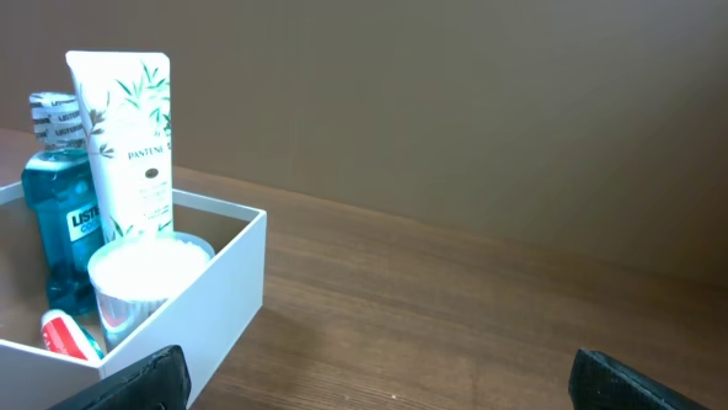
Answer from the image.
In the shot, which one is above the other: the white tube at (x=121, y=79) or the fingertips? the white tube at (x=121, y=79)
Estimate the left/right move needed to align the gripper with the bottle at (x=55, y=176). left by 9.1 inches
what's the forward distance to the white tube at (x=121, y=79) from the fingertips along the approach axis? 8.3 inches
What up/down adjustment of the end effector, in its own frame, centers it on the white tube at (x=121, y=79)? up by 1.8 inches
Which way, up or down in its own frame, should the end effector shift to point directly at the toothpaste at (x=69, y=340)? down
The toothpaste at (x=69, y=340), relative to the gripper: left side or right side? left
